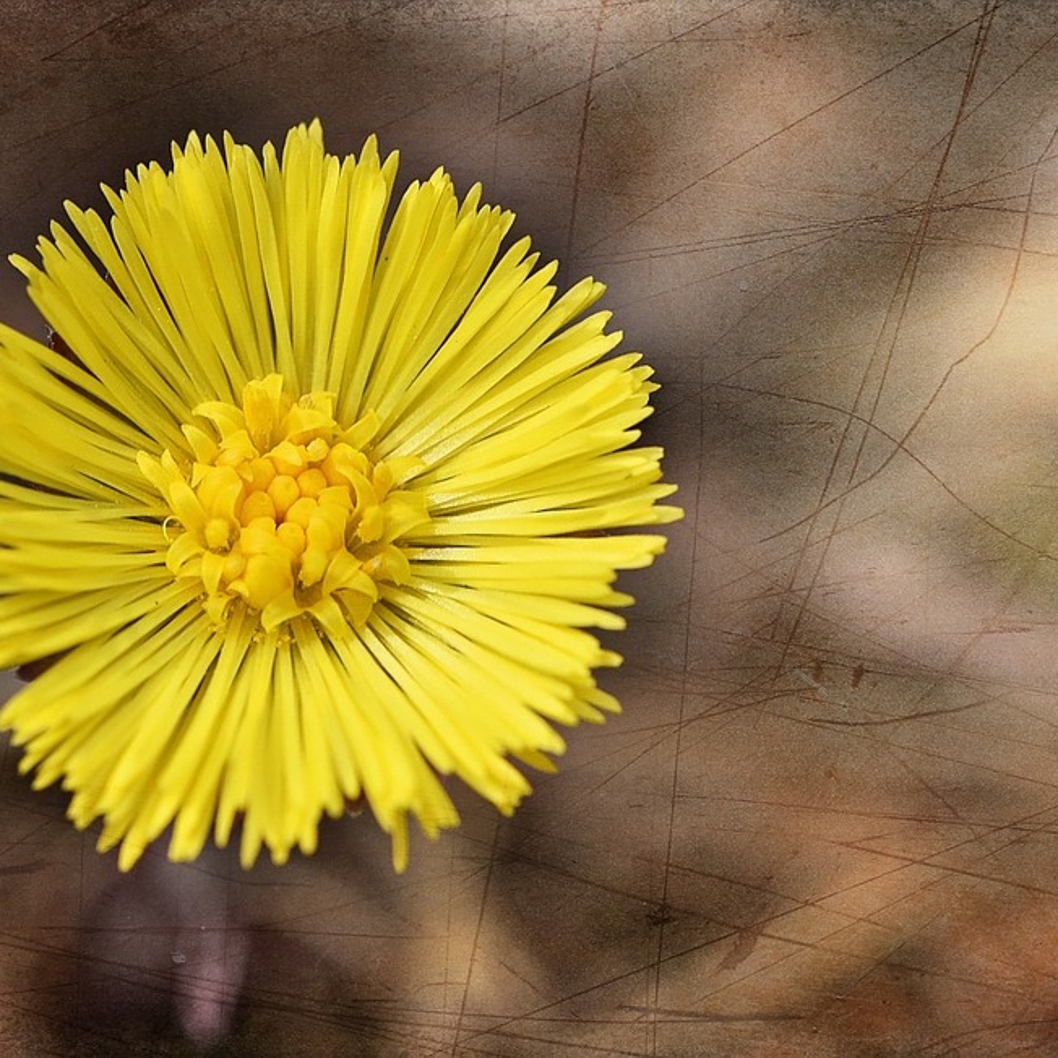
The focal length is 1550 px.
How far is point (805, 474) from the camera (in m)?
0.065
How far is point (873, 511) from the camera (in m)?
0.065
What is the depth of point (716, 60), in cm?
6.6
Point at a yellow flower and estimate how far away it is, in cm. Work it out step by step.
Pixel: (294, 503)
Endpoints: (70, 815), (500, 211)
Size in the image = √((500 − 70)² + (815 − 211)²) = 741 px
Actual size ≈ 2.7 cm
Distance from the camera = focal length × actual size / size in the image = 1550 × 2.7 / 741 = 5.6 cm
